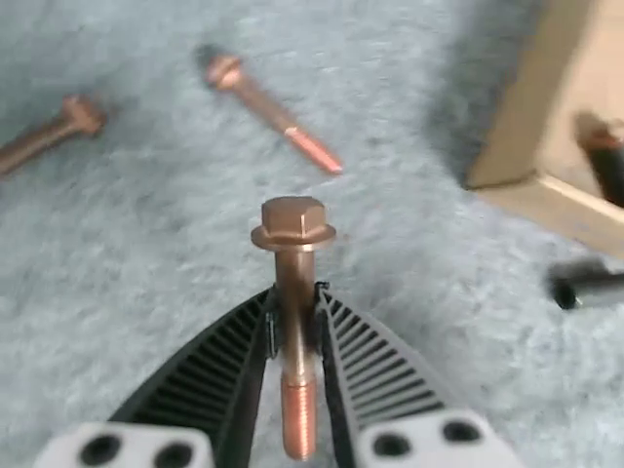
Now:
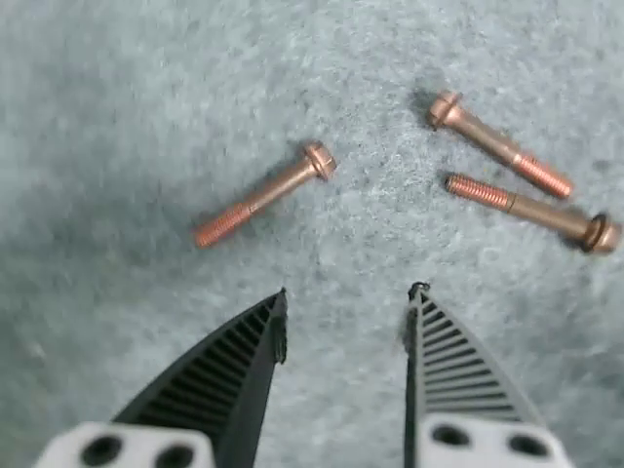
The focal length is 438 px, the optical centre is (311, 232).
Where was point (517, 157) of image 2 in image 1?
[290, 129]
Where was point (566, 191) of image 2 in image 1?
[337, 166]
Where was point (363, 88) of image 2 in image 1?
[144, 36]
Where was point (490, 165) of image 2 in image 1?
[271, 134]
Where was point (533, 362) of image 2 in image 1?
hidden
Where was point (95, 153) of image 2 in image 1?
out of view
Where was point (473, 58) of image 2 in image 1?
[264, 18]
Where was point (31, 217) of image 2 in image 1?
out of view
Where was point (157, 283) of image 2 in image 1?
out of view
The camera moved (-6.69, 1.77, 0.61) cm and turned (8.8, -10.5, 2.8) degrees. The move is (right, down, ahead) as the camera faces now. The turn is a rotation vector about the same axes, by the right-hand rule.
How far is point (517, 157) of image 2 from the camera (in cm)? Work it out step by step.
Same point in image 1: (290, 129)
Lens distortion: small
Corrected for the turn = (290, 129) rotated by (-8.8, 10.5, -2.8) degrees = (367, 197)
Parallax in x = 367 - 517 = -150 px
Pixels from centre = 367 - 311 = 56 px
Depth = (focal length · move right - pixels from centre · move ahead) / parallax = (438 · (-6.69) - 56 · 0.61) / (-150) = (-2930.22 - 34.16) / (-150) = -2964.38 / (-150) = 19.8 cm
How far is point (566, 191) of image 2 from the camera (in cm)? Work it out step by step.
Same point in image 1: (337, 166)
Lens distortion: small
Corrected for the turn = (337, 166) rotated by (-8.8, 10.5, -2.8) degrees = (417, 230)
Parallax in x = 417 - 566 = -149 px
Pixels from centre = 417 - 311 = 106 px
Depth = (focal length · move right - pixels from centre · move ahead) / parallax = (438 · (-6.69) - 106 · 0.61) / (-149) = (-2930.22 - 64.66) / (-149) = -2994.88 / (-149) = 20.1 cm
